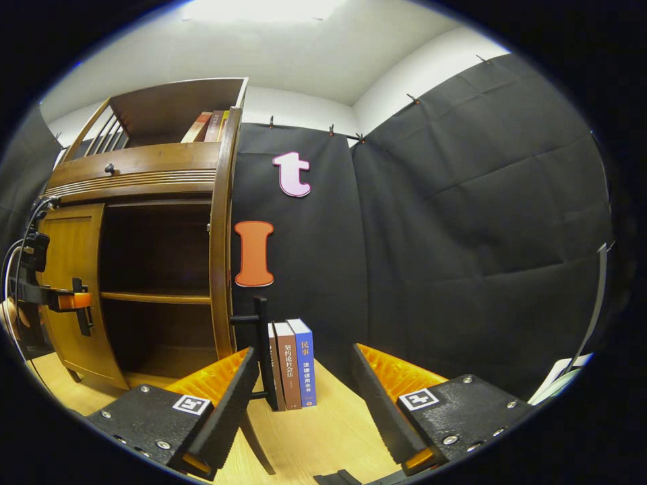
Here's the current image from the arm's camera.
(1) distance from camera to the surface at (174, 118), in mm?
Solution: The distance from the camera to the surface at (174, 118) is 594 mm.
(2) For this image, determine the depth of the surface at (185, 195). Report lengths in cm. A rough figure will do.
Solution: The estimated depth of the surface at (185, 195) from the camera is 36 cm.
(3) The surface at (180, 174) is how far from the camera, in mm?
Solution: The distance from the camera to the surface at (180, 174) is 351 mm.
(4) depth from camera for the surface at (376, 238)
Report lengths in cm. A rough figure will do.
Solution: The surface at (376, 238) is at a depth of 102 cm.
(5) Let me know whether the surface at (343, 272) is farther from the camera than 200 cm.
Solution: nope
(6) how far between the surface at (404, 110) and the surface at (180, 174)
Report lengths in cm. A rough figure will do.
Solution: The distance of the surface at (404, 110) from the surface at (180, 174) is about 108 cm.
